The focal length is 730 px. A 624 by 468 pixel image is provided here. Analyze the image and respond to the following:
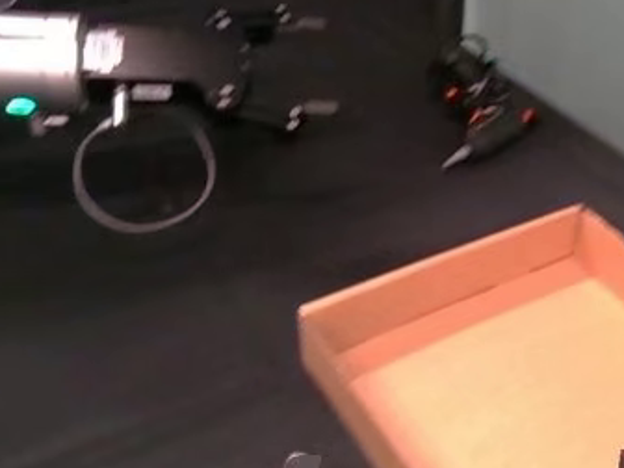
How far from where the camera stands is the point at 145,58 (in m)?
0.448

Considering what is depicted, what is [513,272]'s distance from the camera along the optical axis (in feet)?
1.495

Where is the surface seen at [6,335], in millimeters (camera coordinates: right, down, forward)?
(-169, 57, 438)

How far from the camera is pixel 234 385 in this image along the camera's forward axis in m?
0.402

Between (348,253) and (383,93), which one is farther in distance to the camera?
(383,93)

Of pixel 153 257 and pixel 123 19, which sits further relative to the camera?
pixel 123 19

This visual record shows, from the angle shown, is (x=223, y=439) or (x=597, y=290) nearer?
(x=223, y=439)

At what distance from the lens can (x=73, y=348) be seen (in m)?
0.428

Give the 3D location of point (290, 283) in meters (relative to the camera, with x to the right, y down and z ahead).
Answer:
(-0.012, 0.031, 0.467)

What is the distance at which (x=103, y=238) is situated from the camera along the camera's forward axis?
50.6 cm

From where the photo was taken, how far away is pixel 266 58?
0.731m

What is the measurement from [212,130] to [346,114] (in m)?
0.115

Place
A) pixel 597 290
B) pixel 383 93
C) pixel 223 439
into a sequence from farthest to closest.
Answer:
pixel 383 93 → pixel 597 290 → pixel 223 439

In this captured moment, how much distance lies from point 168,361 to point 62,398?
2.17 inches

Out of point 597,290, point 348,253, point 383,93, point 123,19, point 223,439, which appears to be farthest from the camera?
point 123,19

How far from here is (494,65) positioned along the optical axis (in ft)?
2.025

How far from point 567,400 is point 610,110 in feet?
2.265

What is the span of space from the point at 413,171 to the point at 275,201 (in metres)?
0.111

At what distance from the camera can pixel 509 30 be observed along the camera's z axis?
3.685 ft

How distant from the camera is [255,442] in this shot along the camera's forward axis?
37.2 cm

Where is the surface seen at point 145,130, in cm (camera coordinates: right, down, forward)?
(-13.2, -8.4, 61.3)

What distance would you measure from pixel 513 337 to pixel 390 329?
73 millimetres

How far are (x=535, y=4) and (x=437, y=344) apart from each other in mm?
792
